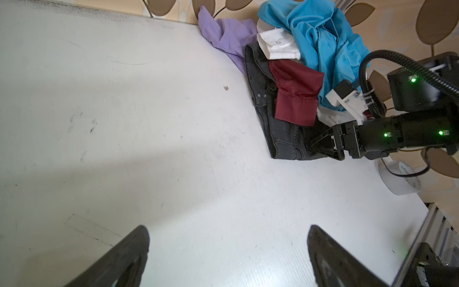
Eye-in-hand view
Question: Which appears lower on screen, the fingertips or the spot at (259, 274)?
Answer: the spot at (259, 274)

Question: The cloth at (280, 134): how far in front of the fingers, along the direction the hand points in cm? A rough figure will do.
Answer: 28 cm

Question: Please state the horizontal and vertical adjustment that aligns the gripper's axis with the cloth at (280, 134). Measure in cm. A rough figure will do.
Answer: 13 cm right / 7 cm down

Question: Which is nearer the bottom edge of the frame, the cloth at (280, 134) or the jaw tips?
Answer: the jaw tips

